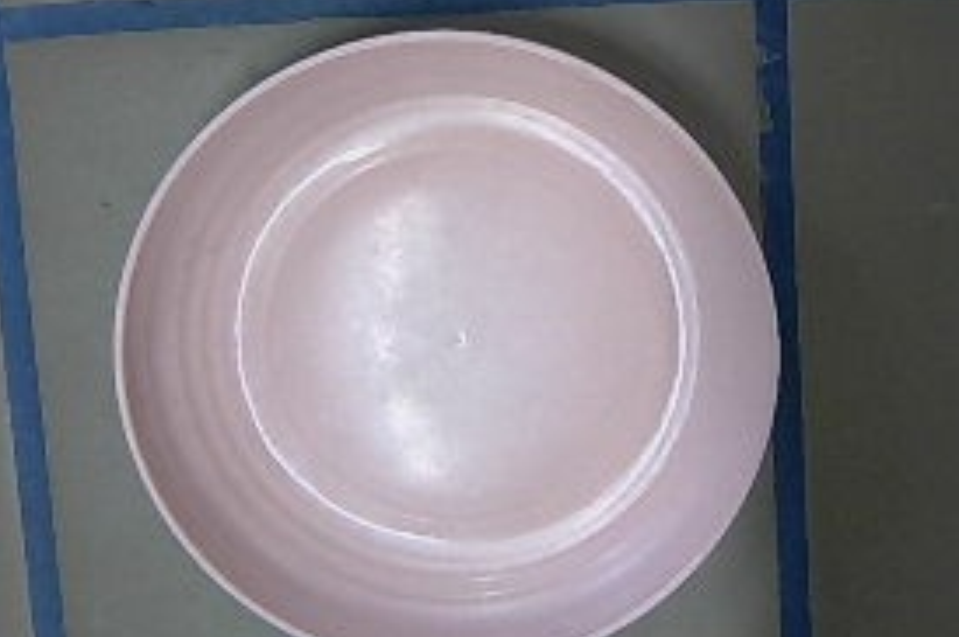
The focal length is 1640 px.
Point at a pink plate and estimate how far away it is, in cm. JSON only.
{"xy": [449, 337], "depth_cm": 52.4}
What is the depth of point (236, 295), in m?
0.52
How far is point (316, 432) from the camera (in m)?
0.53
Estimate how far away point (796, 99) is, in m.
0.51
